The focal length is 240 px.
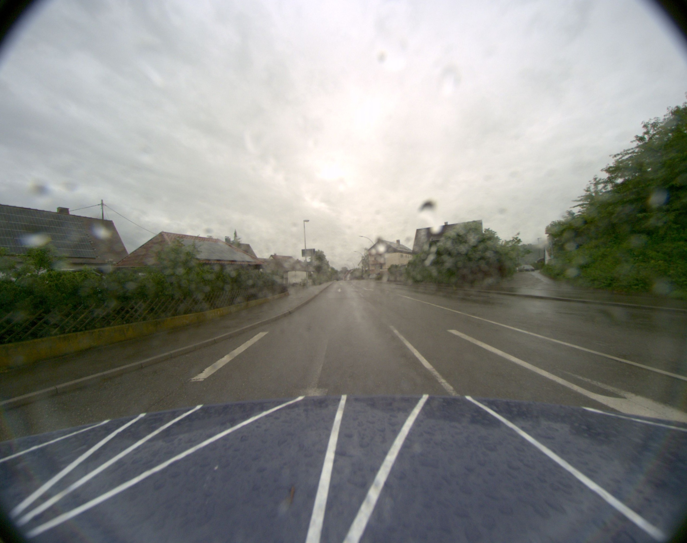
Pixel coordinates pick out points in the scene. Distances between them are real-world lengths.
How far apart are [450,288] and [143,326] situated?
61.6 feet

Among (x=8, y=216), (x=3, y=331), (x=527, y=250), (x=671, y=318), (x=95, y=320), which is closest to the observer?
(x=3, y=331)

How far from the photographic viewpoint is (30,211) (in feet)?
67.5

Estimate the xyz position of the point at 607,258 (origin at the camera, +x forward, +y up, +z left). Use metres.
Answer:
(14.02, 0.90, -15.26)

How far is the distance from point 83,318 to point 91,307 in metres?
0.44

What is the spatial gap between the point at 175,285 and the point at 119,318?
1.75m

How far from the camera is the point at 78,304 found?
5559mm

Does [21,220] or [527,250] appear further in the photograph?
[527,250]

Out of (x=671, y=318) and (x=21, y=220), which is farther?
(x=21, y=220)

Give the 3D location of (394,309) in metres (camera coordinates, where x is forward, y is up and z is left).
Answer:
(10.60, -1.56, -2.17)

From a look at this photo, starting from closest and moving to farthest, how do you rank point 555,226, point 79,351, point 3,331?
point 3,331 < point 79,351 < point 555,226

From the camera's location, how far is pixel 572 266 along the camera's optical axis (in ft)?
54.4

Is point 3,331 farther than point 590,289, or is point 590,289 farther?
point 590,289

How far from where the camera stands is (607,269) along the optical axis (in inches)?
497

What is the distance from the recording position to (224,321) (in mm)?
8852

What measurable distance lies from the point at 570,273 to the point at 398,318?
14.3 meters

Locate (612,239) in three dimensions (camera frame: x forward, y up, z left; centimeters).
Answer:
(1525, 219, -1692)

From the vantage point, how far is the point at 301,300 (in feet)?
46.6

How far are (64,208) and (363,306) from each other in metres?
30.5

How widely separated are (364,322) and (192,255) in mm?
9276

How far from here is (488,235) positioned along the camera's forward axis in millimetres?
20748

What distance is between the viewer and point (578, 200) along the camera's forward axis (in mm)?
18106

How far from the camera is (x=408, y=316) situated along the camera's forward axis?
8.96 m
